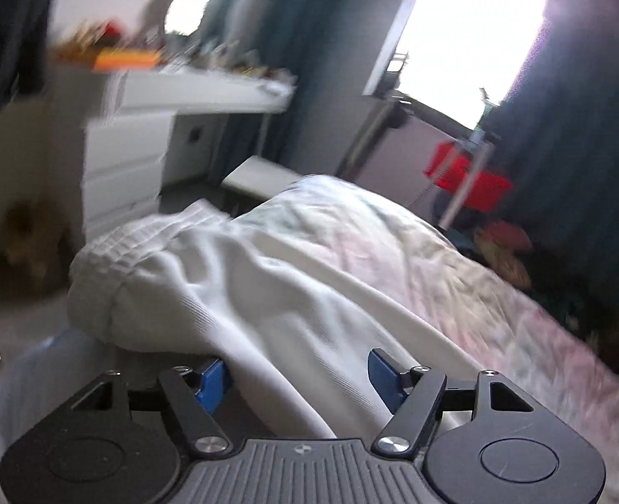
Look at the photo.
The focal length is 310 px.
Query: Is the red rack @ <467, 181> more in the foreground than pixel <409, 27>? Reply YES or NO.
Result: YES
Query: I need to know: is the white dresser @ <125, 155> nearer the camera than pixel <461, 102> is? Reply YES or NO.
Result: YES
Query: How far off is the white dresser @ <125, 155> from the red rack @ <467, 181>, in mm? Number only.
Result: 1198
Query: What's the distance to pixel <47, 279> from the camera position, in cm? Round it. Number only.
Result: 86
